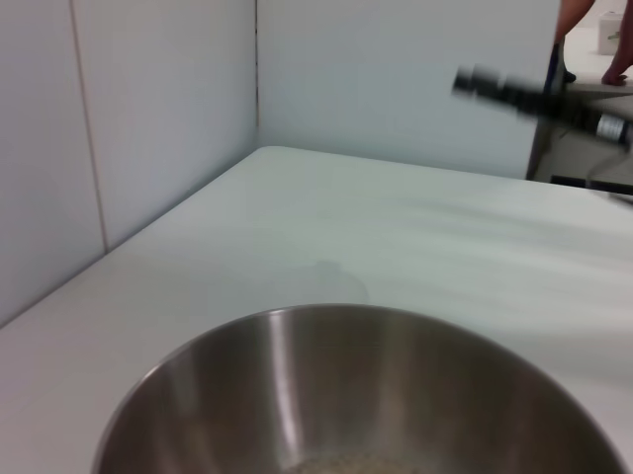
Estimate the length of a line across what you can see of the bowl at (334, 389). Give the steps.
Actual size ≈ 19.8 cm
Opposite edges: (133, 389), (561, 389)
Size in pixels = 561 - 133 = 428 px
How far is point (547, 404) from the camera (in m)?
0.286
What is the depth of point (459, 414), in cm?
32.4
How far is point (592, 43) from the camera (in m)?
2.061
